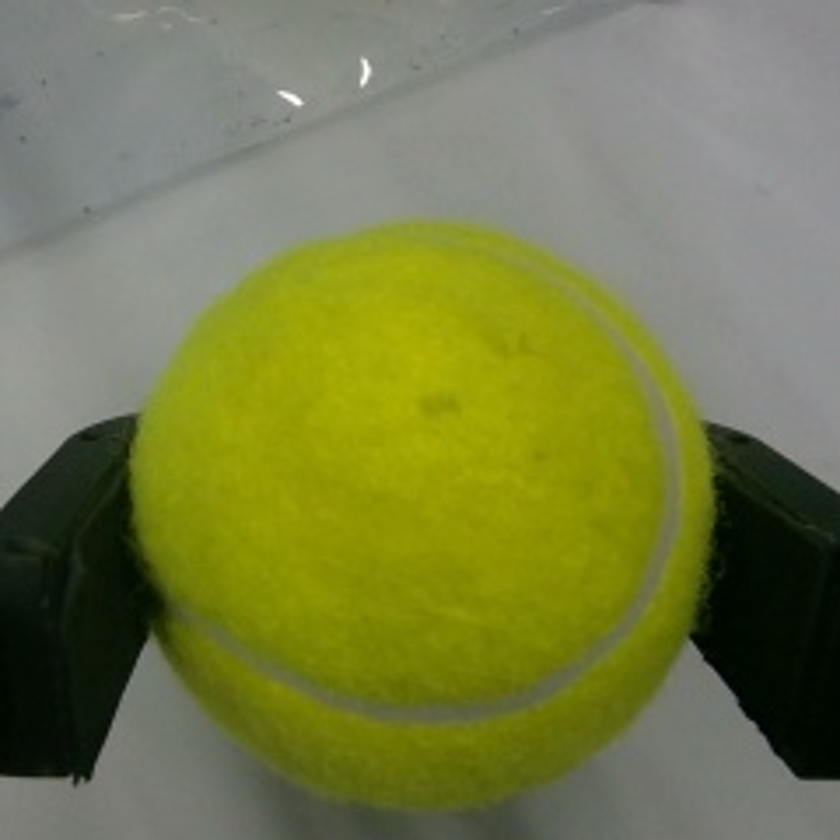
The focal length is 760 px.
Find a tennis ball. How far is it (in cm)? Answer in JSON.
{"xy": [421, 495], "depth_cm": 7.1}
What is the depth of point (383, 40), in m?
0.17
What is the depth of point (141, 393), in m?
0.14
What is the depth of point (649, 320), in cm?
15.3
